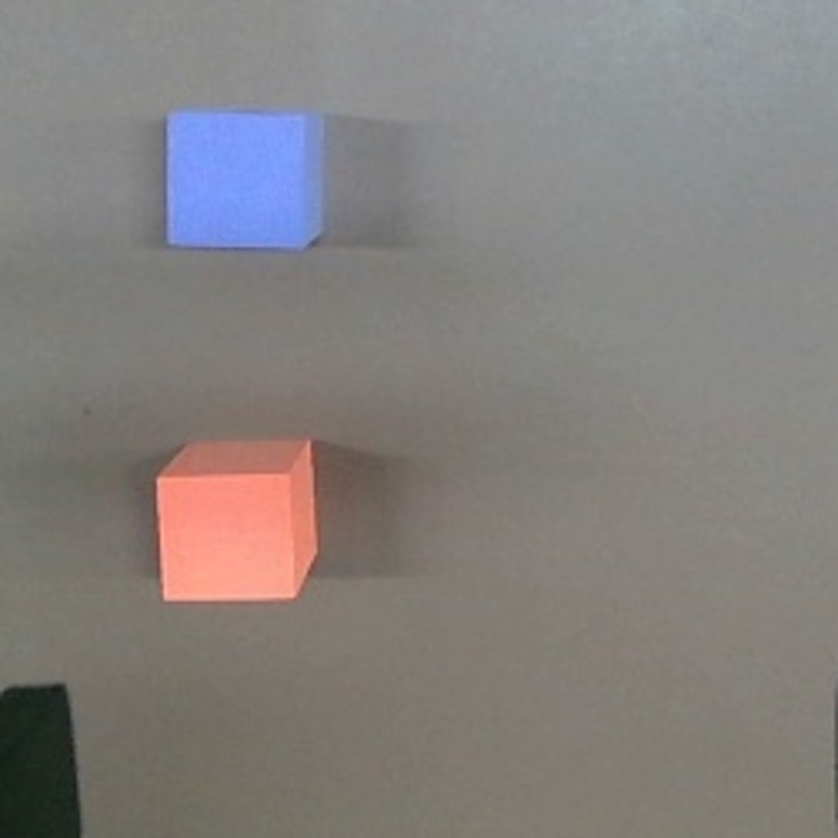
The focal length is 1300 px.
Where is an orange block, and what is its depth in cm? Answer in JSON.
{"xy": [238, 522], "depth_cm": 59.7}
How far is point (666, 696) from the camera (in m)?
0.671
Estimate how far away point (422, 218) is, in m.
0.640
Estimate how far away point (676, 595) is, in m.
0.664
